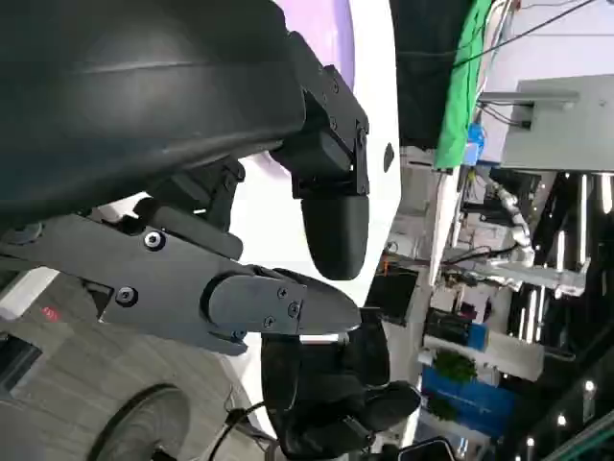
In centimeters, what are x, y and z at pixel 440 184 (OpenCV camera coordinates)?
(36.5, -13.4, 107.2)

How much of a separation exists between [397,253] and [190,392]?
1.348 meters

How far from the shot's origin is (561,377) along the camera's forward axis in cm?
412.0

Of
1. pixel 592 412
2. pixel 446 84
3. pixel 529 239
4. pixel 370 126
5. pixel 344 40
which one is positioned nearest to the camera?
pixel 344 40

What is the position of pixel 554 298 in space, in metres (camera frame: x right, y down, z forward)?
(2.812, 0.770, 4.334)

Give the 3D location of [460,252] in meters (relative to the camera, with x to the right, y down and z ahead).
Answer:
(0.993, 0.135, 2.518)

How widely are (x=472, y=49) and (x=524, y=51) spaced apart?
1.331 m

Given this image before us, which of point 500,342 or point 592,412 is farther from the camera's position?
point 500,342

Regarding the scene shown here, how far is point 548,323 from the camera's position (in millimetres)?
4293

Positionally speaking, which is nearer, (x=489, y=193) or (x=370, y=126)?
(x=370, y=126)

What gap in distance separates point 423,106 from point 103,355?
3.432ft

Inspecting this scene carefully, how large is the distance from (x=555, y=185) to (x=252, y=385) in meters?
4.747

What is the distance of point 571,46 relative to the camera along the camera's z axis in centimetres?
175.3

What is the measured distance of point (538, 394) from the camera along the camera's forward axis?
13.618 feet

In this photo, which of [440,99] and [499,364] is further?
[499,364]

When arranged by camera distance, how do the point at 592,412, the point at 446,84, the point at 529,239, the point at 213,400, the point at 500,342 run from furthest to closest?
1. the point at 500,342
2. the point at 592,412
3. the point at 529,239
4. the point at 213,400
5. the point at 446,84

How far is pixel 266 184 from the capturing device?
0.339m

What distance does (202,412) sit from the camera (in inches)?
57.77

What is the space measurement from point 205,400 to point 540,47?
219.8cm

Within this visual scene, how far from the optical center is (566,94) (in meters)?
1.295

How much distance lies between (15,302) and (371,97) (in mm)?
802

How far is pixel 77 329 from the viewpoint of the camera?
92.2cm

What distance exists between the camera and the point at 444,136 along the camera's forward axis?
36.22 inches
